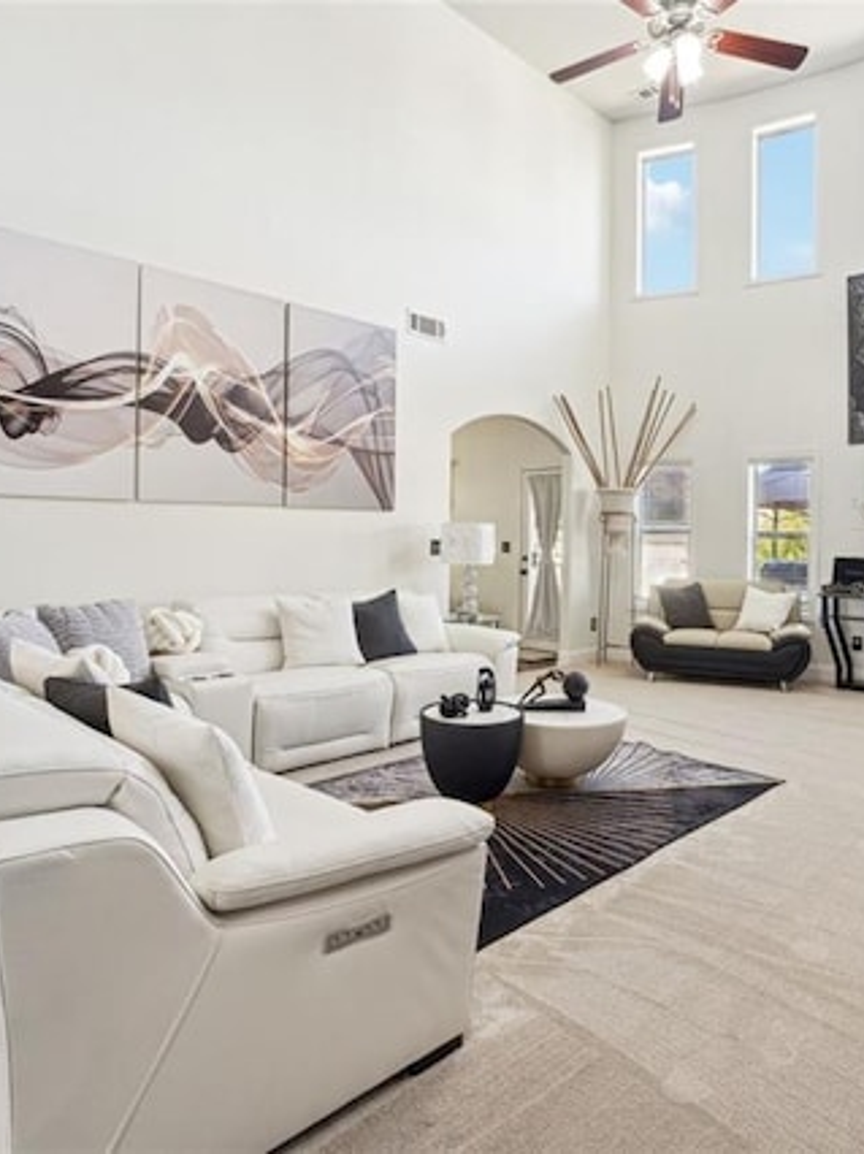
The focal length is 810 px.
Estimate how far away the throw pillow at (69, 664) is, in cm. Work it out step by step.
Endpoints: (9, 665), (130, 674)
Actual size ~ 36.7 cm
Apparent size = sqrt((130 - 9)**2 + (674 - 665)**2) = 121 px
Depth = focal length * actual size / apparent size = 810 * 36.7 / 121 = 245.7 cm
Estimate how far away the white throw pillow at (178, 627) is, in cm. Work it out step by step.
Endpoints: (145, 630), (205, 630)
Actual size ~ 32.3 cm
Apparent size = 205 - 145 = 60 px
Depth = focal length * actual size / apparent size = 810 * 32.3 / 60 = 436.0 cm
